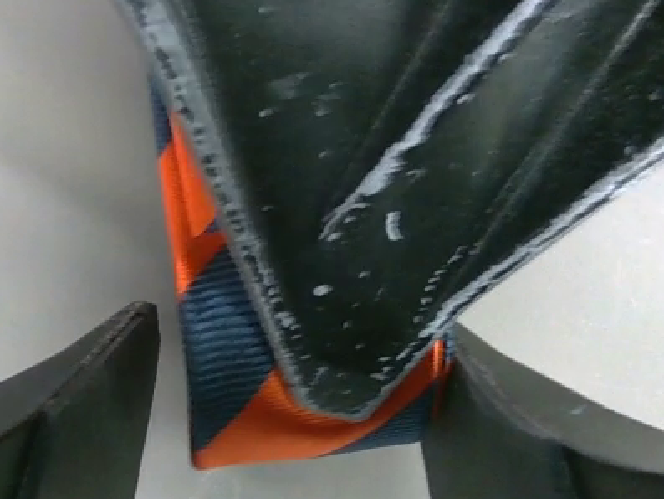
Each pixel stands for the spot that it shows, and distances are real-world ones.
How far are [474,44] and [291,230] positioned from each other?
0.029m

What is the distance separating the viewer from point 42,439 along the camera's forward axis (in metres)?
0.076

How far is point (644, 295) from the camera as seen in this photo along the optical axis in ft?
0.521

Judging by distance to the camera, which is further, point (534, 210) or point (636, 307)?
point (636, 307)

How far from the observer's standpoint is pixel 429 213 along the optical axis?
3.17 inches

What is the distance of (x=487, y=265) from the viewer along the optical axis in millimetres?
86

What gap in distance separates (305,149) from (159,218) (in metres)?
0.091

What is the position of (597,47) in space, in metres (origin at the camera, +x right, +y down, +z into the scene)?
(0.027, -0.021, 0.069)

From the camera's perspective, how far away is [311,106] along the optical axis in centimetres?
6.9

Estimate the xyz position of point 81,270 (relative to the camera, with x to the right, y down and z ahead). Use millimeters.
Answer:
(-61, 5, 154)

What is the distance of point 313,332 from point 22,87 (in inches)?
4.19

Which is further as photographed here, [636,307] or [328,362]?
[636,307]

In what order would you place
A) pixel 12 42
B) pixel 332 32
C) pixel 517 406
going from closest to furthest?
1. pixel 332 32
2. pixel 517 406
3. pixel 12 42

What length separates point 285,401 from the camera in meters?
0.101

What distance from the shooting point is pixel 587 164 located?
2.97 inches

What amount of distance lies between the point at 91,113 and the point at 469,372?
105mm

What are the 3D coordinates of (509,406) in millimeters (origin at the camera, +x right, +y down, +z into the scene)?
(24, 21, 90)

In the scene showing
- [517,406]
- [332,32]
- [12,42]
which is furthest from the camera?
[12,42]

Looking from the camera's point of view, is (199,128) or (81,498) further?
(81,498)

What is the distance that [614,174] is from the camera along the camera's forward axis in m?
0.075

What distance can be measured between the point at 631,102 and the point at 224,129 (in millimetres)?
43

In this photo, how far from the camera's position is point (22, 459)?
0.070 metres

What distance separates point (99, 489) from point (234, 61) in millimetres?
71
